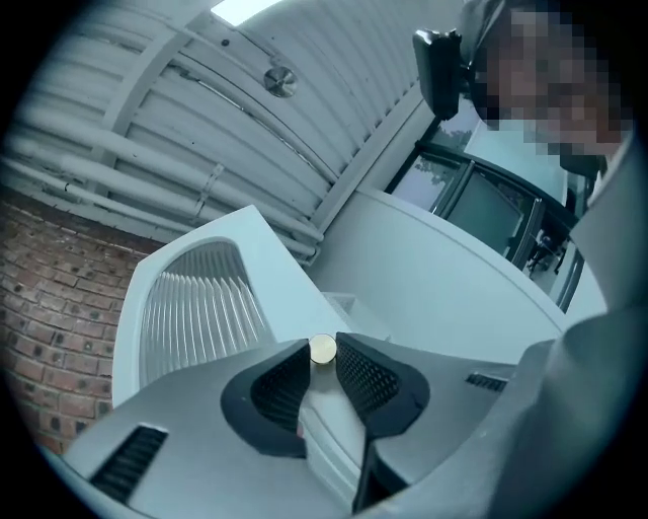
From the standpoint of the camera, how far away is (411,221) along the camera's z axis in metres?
1.120

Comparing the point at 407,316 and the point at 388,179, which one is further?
the point at 388,179

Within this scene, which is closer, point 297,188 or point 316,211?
point 297,188

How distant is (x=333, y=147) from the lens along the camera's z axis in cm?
130.1

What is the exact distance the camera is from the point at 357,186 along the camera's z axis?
150.4 centimetres

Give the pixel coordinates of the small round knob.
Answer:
[322, 350]

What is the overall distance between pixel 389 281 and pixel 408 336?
42.6 centimetres

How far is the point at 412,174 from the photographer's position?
4.908ft

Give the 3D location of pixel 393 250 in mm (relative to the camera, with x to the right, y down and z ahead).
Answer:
(547, -66, 1158)

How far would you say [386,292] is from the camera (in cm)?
111.3

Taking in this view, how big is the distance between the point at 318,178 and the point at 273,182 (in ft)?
1.528

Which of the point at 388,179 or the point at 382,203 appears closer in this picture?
the point at 382,203

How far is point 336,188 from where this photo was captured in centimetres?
153.0

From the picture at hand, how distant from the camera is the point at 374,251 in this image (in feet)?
4.116

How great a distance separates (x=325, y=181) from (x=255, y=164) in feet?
2.400

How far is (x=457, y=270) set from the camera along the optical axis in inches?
33.43

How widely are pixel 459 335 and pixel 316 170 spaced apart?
1.776 metres

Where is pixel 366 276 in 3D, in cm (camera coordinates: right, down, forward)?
(34.4, 14.3, 124.7)
